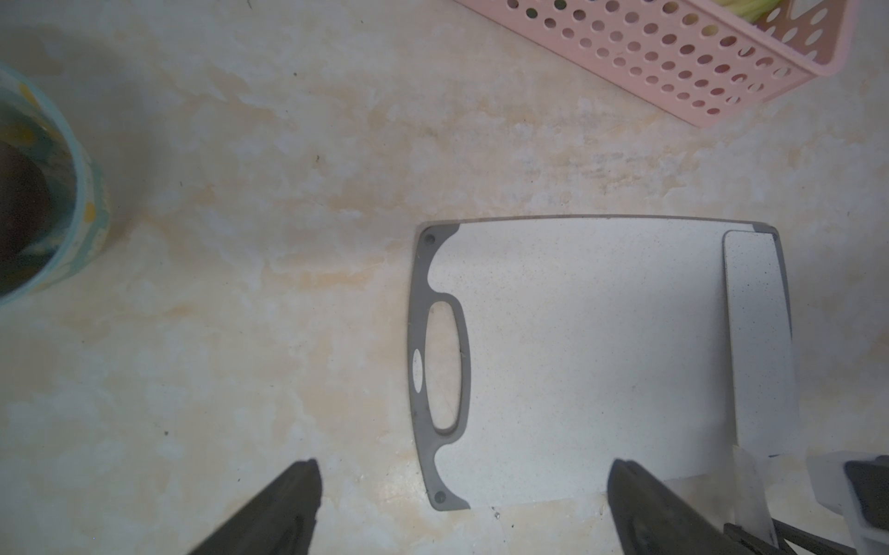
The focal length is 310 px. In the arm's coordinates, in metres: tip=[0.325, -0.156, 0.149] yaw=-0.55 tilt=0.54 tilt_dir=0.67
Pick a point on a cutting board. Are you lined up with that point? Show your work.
Cutting board: at (588, 303)
Spot straight below the gripper: (414, 366)
Error right in the picture ≈ 0.138 m
Error up in the picture ≈ 0.040 m
Picture right, in the arm's axes = (cos(yaw), sin(yaw)) = (cos(-0.55), sin(-0.55)) = (0.853, -0.523)
Picture up, in the arm's axes = (-sin(yaw), cos(yaw)) = (0.523, 0.853)
Move = error right × picture right + error up × picture up = 0.138 × (0.853, -0.523) + 0.040 × (0.523, 0.853) = (0.139, -0.038) m
Goal = tip + move = (0.325, -0.156) + (0.139, -0.038) = (0.464, -0.194) m
Length of the move = √(0.139² + (-0.038)²) = 0.144 m
Lined up (within 0.02 m)? 0.144 ≥ 0.02, so no
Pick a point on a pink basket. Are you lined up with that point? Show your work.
Pink basket: at (702, 62)
Spot straight below the gripper: (414, 366)
Error right in the picture ≈ 0.188 m
Error up in the picture ≈ 0.193 m
Picture right, in the arm's axes = (cos(yaw), sin(yaw)) = (cos(-0.55), sin(-0.55)) = (0.853, -0.523)
Picture up, in the arm's axes = (-sin(yaw), cos(yaw)) = (0.523, 0.853)
Move = error right × picture right + error up × picture up = 0.188 × (0.853, -0.523) + 0.193 × (0.523, 0.853) = (0.261, 0.066) m
Goal = tip + move = (0.325, -0.156) + (0.261, 0.066) = (0.586, -0.090) m
Length of the move = √(0.261² + 0.066²) = 0.269 m
Lined up (within 0.02 m)? 0.269 ≥ 0.02, so no
